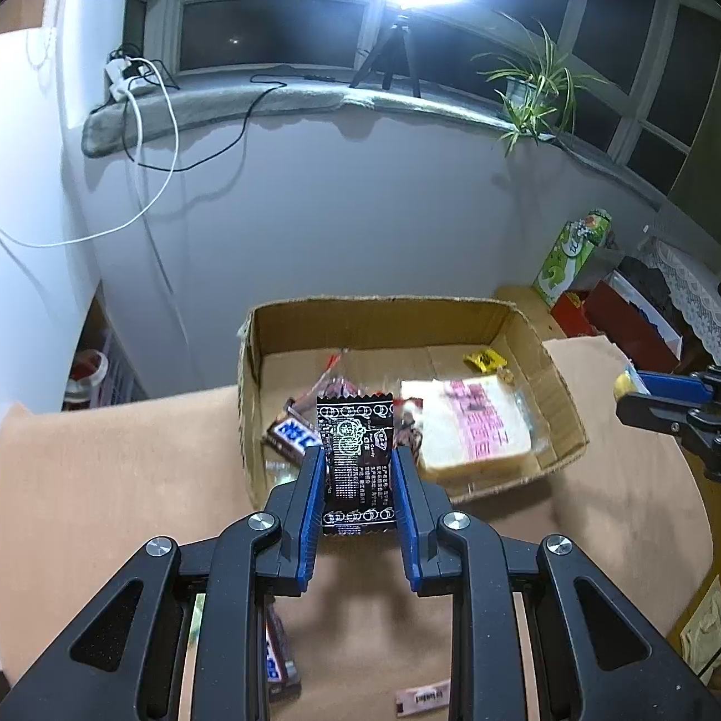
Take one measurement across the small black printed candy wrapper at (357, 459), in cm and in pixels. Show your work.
Real size: about 5.1 cm
Opposite edges: (354, 396), (361, 534)
Size in pixels = sqrt((361 - 354)^2 + (534 - 396)^2) = 138 px
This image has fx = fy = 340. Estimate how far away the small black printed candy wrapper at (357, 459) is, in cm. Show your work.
Distance = focal length * real size / size in pixels = 340 * 5.1 / 138 = 12.6 cm
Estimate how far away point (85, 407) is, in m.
0.487
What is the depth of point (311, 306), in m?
0.272
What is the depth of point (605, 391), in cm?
35.4
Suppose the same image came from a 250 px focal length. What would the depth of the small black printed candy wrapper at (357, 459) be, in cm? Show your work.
Distance = focal length * real size / size in pixels = 250 * 5.1 / 138 = 9.2 cm
